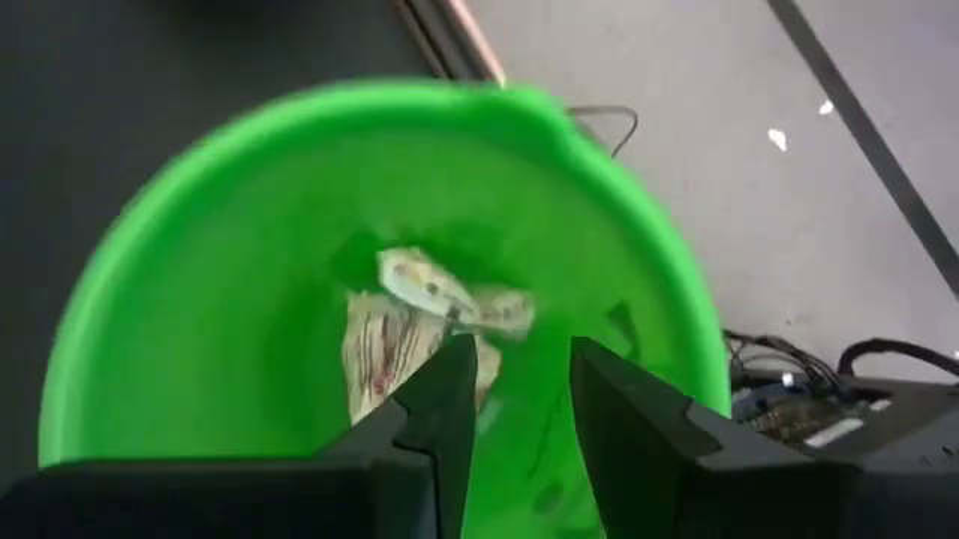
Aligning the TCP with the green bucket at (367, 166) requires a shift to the left.
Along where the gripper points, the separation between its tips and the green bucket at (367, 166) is 57 mm.
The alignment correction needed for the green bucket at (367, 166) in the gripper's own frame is 46 mm left and 33 mm up.
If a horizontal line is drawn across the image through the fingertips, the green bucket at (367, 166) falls above it.
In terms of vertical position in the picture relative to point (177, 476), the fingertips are further up.
